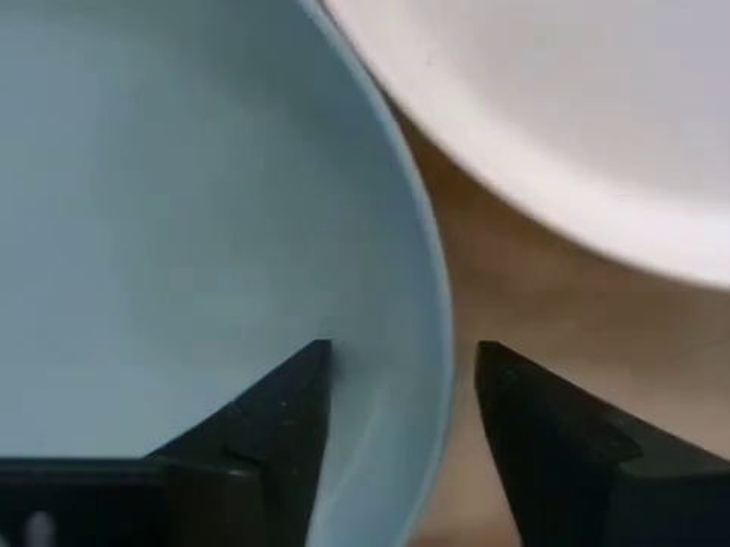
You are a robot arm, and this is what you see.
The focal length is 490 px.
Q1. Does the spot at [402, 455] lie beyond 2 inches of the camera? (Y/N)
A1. Y.

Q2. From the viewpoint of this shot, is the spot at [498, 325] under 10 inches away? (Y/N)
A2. Y.

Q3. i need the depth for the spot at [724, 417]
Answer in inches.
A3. 4.1 inches.

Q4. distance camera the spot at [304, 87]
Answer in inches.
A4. 3.4 inches.

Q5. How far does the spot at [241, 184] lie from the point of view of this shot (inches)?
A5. 3.7 inches.

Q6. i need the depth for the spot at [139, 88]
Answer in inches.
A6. 3.5 inches.

